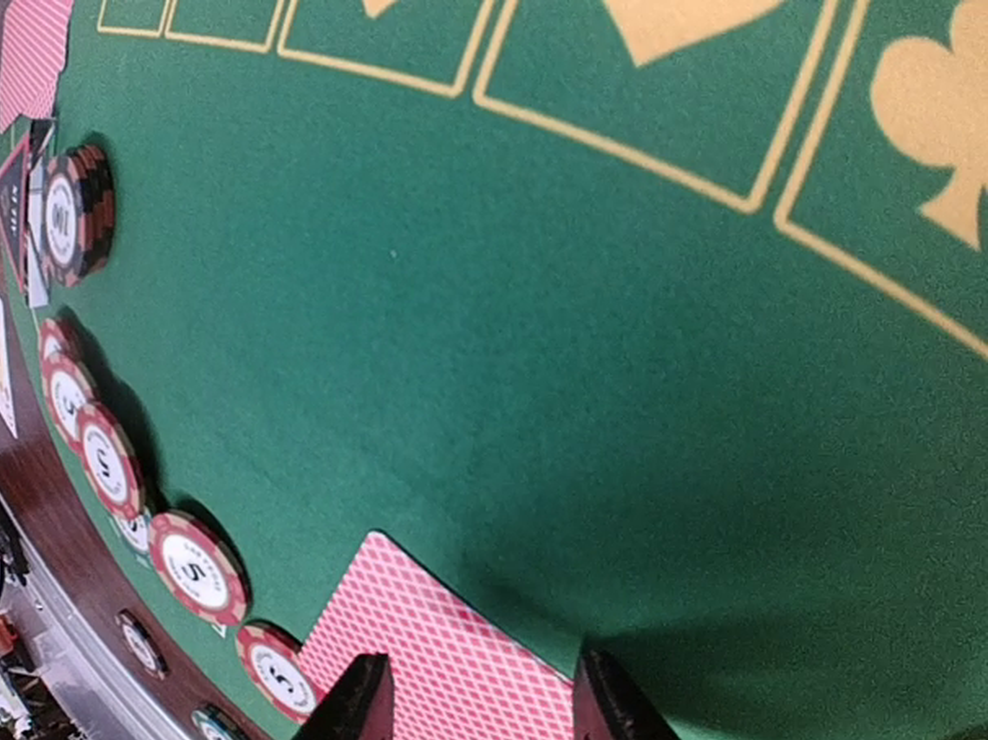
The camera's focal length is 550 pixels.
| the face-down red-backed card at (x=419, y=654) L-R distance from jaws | left by 0.014 m |
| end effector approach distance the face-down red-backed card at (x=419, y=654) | 0.016 m |
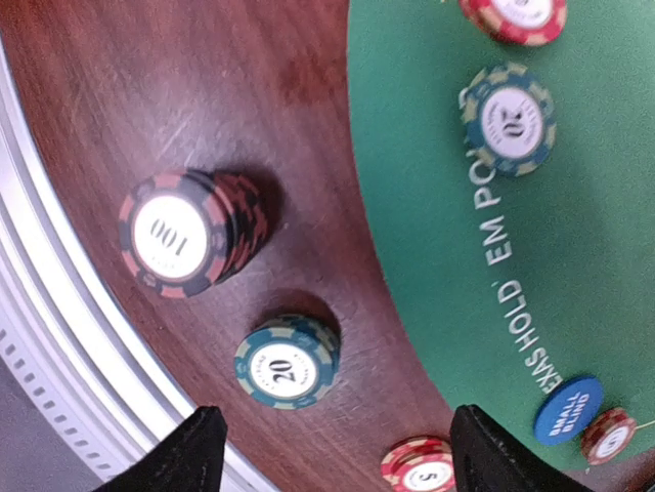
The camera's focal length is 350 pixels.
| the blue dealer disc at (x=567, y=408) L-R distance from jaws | right by 0.129 m |
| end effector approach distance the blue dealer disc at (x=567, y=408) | 0.037 m |
